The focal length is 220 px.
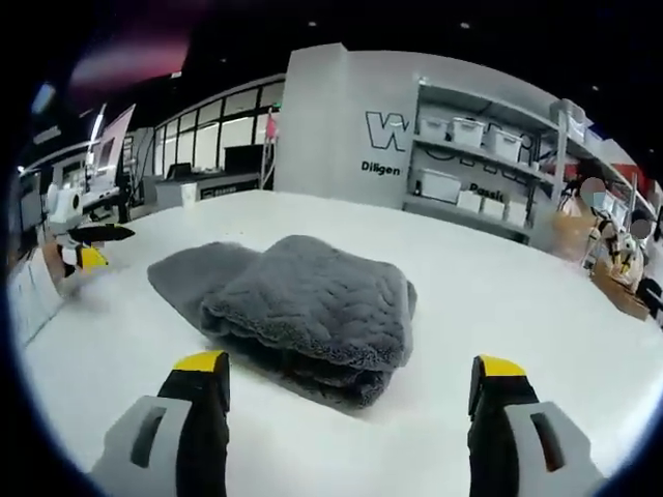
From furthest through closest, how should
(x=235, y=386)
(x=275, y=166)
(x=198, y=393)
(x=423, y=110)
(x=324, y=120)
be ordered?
(x=275, y=166) → (x=324, y=120) → (x=423, y=110) → (x=235, y=386) → (x=198, y=393)

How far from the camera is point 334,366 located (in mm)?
146

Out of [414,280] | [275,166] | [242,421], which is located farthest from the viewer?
[275,166]

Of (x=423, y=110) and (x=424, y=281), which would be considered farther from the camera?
(x=423, y=110)

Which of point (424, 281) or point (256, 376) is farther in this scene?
point (424, 281)

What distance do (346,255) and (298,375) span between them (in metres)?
0.147

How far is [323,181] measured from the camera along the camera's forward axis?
8.735 ft

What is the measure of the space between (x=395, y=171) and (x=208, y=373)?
2608 millimetres

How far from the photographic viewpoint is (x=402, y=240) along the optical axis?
52.2cm

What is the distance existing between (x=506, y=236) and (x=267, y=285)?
2.765 meters

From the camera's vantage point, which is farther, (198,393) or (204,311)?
(204,311)

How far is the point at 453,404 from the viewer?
0.447 feet

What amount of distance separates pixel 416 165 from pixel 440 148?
354 mm

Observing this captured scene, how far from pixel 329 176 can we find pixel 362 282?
8.668 ft

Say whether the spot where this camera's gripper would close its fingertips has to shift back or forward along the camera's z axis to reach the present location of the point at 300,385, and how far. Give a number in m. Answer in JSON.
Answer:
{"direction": "forward", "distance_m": 0.021}

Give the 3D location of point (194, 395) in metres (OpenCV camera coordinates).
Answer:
(-0.059, 0.054, 0.058)

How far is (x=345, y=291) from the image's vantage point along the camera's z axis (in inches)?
7.32

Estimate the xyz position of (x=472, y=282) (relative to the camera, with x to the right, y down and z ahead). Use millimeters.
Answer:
(237, 44, 351)

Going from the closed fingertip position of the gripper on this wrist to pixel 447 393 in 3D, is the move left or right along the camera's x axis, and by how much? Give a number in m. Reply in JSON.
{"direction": "right", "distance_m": 0.078}

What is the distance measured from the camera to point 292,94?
7.237 ft

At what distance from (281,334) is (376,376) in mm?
74

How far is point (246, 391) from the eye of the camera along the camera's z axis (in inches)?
5.29

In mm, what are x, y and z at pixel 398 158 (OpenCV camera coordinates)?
(632, -1150, 2296)

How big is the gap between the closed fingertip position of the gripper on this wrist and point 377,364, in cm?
2.2

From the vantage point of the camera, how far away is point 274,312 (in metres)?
0.153

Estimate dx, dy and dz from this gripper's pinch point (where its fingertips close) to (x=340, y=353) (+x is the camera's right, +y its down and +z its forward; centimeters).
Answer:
(-1.3, 0.8, 0.8)

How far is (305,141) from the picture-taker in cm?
247.4
